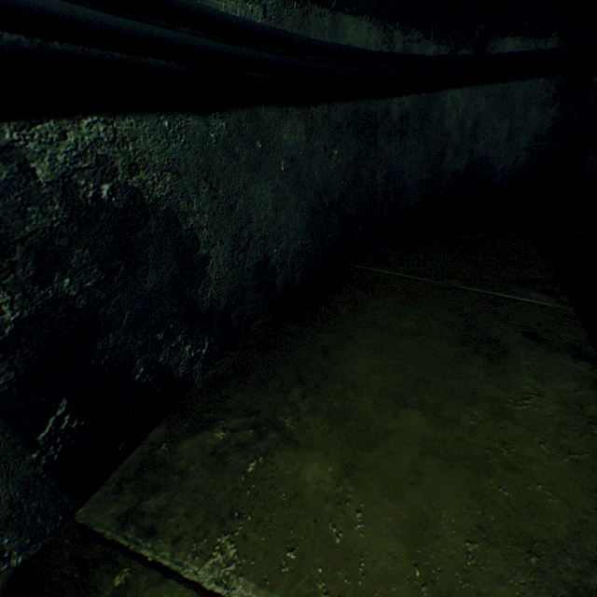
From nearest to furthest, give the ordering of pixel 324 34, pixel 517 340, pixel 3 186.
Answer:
pixel 3 186, pixel 517 340, pixel 324 34

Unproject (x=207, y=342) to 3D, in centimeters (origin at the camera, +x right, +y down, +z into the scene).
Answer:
(-37, 18, 120)

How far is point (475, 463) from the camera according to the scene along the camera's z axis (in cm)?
78

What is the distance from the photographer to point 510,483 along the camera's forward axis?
28.7 inches

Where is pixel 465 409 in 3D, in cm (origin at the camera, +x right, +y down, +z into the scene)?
(52, 34, 92)

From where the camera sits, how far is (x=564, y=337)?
114cm

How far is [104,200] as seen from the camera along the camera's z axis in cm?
77

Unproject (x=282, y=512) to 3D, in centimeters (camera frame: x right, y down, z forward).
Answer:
(-4, 53, 73)

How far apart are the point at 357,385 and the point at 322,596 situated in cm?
57

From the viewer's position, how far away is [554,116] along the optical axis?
10.1ft

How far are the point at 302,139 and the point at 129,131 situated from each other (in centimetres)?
101

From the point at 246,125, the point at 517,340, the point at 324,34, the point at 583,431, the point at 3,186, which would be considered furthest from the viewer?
the point at 324,34

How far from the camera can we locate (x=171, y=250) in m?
0.99

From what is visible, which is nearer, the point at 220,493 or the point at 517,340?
the point at 220,493

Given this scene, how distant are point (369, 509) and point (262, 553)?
0.26m

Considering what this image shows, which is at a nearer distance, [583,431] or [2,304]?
[2,304]

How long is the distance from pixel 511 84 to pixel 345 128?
217 cm

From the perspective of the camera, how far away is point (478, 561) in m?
0.61

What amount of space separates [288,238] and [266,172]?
14.8 inches

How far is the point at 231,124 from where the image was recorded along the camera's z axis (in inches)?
46.0

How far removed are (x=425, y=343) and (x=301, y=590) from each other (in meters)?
0.89

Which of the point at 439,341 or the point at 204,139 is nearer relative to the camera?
the point at 204,139

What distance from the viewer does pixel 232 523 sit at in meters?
0.73
